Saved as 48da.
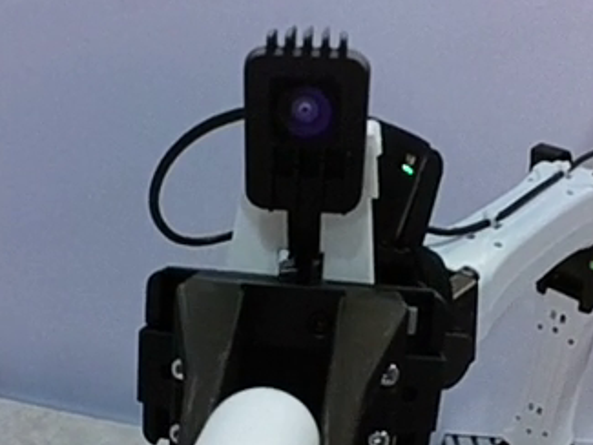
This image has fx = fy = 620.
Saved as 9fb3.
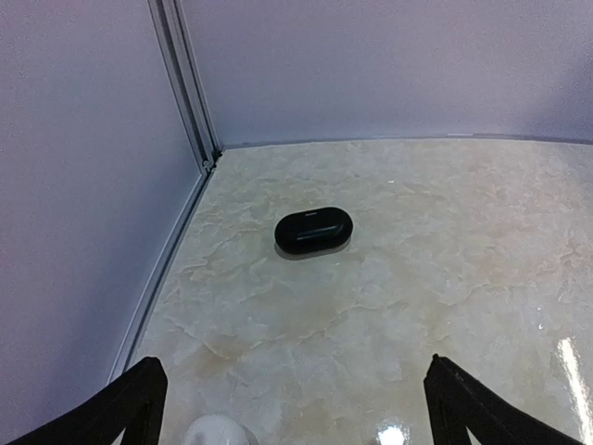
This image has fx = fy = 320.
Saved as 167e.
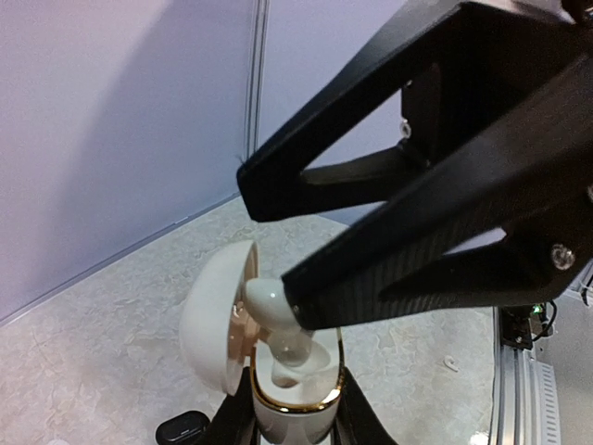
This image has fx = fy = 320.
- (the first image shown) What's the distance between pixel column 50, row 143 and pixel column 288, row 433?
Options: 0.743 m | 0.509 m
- 0.743 m
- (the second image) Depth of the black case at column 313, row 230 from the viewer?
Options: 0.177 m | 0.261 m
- 0.261 m
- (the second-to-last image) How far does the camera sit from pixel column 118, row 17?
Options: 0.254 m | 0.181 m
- 0.254 m
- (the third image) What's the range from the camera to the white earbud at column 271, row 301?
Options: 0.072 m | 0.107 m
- 0.072 m
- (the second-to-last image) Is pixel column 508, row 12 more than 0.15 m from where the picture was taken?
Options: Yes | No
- Yes
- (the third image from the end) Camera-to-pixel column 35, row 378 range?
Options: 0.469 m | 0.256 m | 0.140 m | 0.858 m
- 0.858 m
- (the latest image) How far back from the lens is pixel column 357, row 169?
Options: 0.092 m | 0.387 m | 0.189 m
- 0.092 m
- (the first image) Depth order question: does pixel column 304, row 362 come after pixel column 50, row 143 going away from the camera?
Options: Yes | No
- No
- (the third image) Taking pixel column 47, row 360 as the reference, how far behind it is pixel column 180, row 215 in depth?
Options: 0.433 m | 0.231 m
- 0.433 m
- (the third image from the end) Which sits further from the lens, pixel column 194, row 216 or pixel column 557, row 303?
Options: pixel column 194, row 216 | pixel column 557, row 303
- pixel column 194, row 216
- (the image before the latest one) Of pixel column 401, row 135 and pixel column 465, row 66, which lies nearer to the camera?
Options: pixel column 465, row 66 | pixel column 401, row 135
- pixel column 465, row 66
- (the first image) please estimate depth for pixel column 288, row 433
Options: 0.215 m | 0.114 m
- 0.114 m
